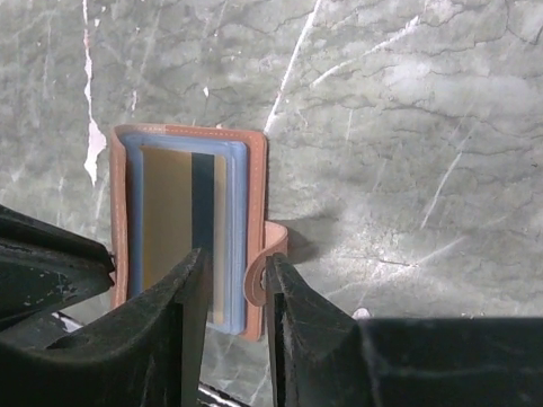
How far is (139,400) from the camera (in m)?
0.063

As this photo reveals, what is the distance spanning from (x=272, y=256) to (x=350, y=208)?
6.0 cm

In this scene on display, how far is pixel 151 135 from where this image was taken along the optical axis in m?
0.222

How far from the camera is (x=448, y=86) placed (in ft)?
0.516

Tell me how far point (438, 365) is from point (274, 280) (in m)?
0.083

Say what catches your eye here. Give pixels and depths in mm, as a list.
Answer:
- yellow credit card (165, 221): 229 mm

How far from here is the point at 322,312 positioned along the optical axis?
0.293ft

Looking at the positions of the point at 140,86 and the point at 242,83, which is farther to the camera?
the point at 140,86

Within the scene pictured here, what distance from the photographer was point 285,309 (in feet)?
0.302

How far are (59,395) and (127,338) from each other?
31 mm

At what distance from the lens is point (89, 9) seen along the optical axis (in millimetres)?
235

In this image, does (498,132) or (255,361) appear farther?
(255,361)

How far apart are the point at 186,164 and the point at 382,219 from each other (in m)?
0.096

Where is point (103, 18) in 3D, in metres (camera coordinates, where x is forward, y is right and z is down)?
(0.231, -0.090, -0.098)

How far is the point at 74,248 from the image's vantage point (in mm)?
171

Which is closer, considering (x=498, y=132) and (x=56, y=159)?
(x=498, y=132)

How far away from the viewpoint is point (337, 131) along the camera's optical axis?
0.594 ft

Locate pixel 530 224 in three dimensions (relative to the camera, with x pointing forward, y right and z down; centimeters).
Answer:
(15.4, 8.8, 0.7)
